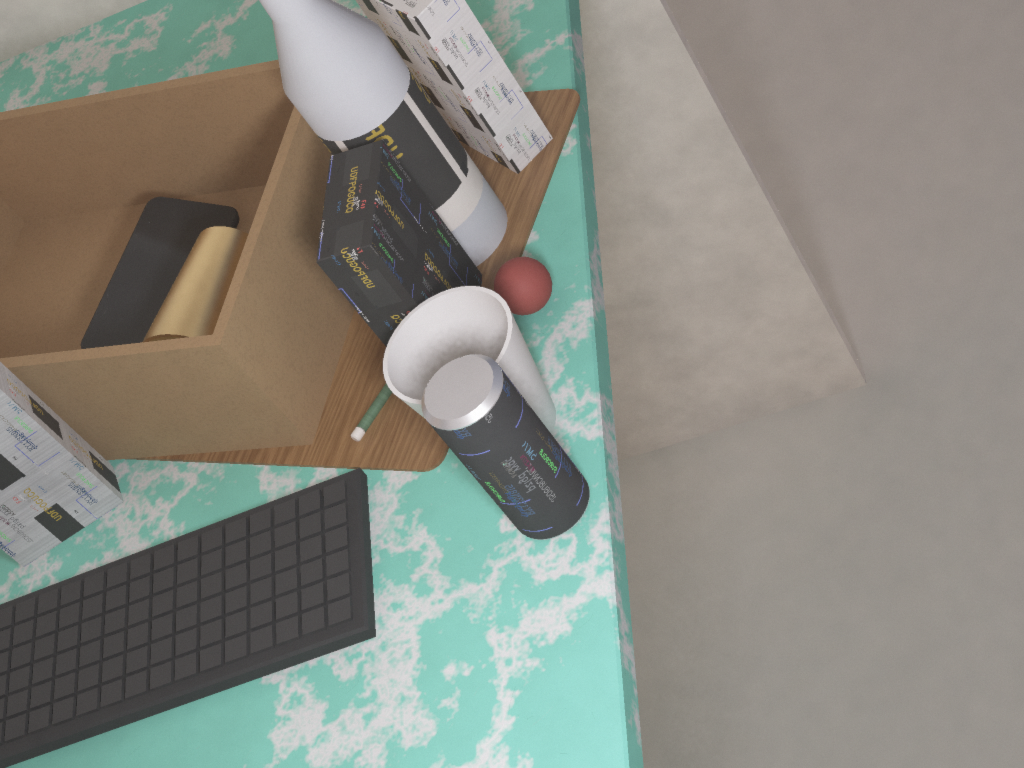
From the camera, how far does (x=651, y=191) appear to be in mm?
2014

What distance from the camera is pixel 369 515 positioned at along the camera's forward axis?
1.309 metres

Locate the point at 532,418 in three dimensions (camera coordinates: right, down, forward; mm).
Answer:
(12, 20, 1171)

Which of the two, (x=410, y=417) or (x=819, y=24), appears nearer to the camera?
(x=410, y=417)

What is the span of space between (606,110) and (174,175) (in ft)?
1.693

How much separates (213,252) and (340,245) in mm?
211

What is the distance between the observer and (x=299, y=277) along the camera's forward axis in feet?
4.495

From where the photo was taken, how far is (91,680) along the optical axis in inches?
51.58

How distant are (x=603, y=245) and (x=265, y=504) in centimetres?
81.4

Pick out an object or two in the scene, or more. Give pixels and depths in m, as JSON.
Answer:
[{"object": "ball", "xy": [523, 285], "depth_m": 1.321}, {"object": "can", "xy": [505, 446], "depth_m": 1.155}]

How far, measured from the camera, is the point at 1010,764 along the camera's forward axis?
192.6 cm

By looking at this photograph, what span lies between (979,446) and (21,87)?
107.4 cm

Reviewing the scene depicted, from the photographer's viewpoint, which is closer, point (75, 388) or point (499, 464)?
point (499, 464)

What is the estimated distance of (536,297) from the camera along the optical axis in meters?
1.326

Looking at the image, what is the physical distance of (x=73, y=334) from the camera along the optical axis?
1.554 metres

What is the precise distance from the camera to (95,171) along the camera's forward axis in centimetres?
158.9

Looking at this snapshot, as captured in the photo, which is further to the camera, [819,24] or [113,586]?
[819,24]

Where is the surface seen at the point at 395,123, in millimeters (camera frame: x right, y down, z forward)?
(-77, -171, 1298)
